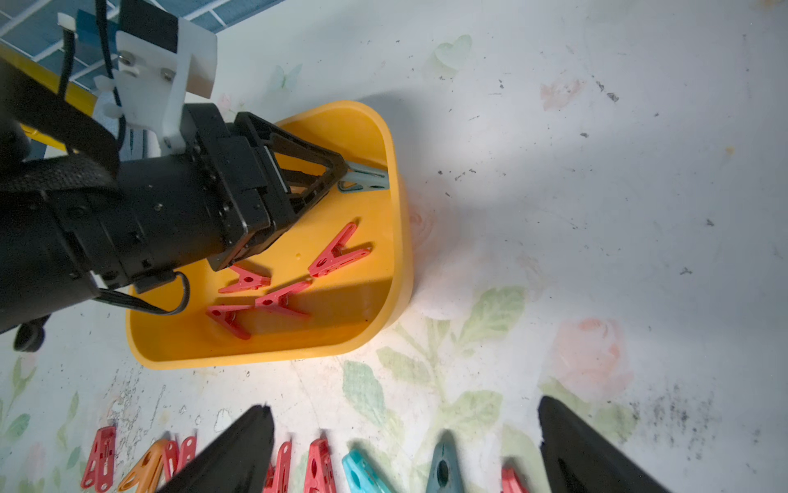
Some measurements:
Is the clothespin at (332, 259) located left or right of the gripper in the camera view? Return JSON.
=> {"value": "left"}
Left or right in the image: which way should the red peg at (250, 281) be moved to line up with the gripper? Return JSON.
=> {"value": "right"}
